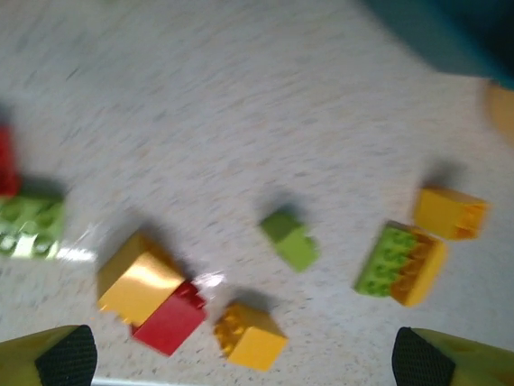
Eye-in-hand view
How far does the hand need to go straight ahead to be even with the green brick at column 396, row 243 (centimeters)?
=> Approximately 18.6 centimeters.
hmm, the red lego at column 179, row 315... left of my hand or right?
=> Left.
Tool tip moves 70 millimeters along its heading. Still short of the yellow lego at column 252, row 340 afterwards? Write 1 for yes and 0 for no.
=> 1
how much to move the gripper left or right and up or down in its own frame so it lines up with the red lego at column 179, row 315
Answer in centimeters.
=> 4.0 centimeters left and 8.0 centimeters down.
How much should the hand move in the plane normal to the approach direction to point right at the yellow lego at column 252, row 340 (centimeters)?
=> 0.6 centimeters right and 11.7 centimeters down.
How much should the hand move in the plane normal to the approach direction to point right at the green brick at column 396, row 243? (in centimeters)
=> 12.7 centimeters right and 8.1 centimeters down.
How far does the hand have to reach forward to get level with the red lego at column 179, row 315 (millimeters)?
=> Approximately 97 millimeters.
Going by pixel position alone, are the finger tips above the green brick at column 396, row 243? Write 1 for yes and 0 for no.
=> 0.
